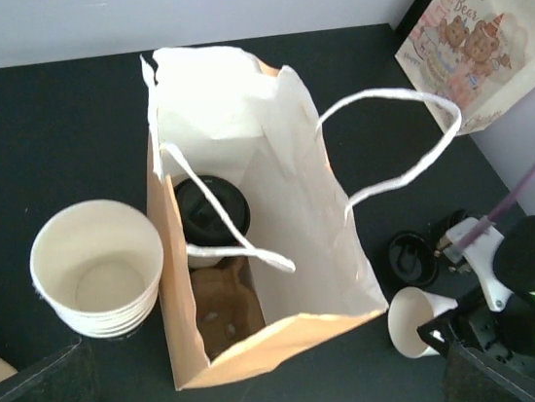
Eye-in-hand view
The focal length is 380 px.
The bag at (231, 118) is located 28.8 cm from the end effector's fingertips.
To be level with the black lid at (204, 228), the gripper must still advance 27.0 cm.
Relative to my fingers, the black lid at (204, 228) is on my left.
The approach-axis offset between the TCP and the lidless white cup at (414, 306) is 34.0 cm.
The lateral shift required before the jaws line up with the lidless white cup at (414, 306) is 18.7 cm to the right.
